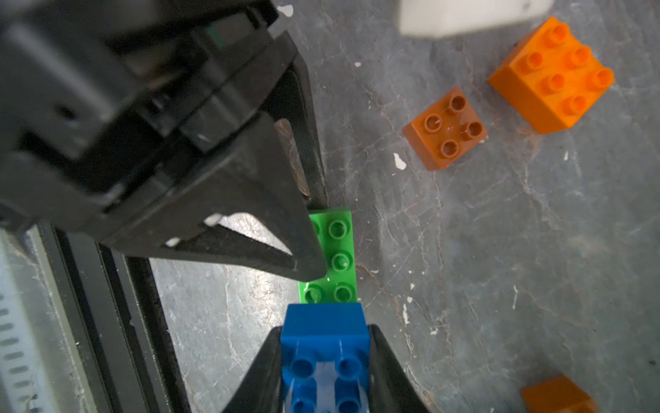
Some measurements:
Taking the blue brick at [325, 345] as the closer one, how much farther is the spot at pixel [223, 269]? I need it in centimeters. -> 8.4 centimeters
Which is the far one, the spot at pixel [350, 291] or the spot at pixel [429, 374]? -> the spot at pixel [429, 374]
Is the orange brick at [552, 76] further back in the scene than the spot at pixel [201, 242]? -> yes
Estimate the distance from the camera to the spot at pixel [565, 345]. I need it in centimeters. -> 15.8 centimeters
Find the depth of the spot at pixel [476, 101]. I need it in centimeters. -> 14.8 centimeters
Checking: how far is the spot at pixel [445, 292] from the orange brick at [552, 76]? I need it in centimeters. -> 13.1 centimeters
